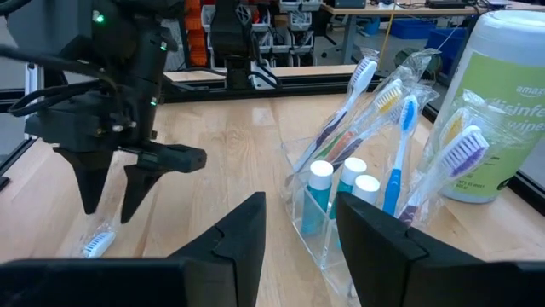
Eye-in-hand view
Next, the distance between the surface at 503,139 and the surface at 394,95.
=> roughly 155 millimeters
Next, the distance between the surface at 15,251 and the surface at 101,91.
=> roughly 216 millimeters
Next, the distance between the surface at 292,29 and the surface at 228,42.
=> roughly 1693 millimeters
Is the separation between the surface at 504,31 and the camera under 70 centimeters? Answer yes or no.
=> Yes
